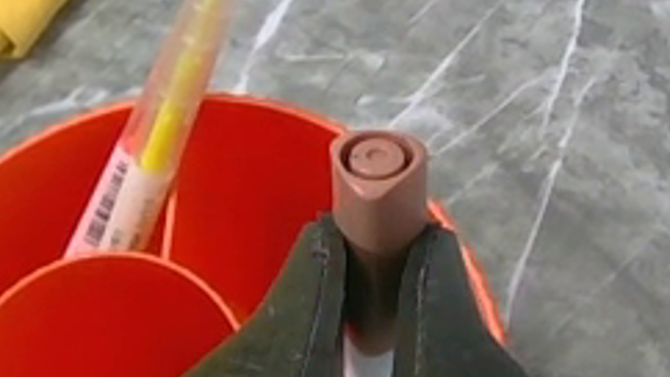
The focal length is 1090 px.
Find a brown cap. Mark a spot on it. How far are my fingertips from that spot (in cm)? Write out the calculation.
Where the fingertips would meet: at (379, 254), depth ≈ 14.9 cm
Brown cap: at (377, 167), depth ≈ 13.5 cm
Forward = object depth − fingertip depth = 13.5 − 14.9 = -1.4 cm
Right of the fingertips ≈ 0.0 cm
Down from the fingertips ≈ -1.2 cm
Total distance = √(forward² + right² + down²) = √((-1.4)² + 0.0² + (-1.2)²) = 1.8 cm
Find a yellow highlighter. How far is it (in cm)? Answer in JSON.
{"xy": [131, 192], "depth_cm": 23.5}
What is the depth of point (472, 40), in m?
0.358
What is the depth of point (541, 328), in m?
0.313
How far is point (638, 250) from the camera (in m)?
0.319
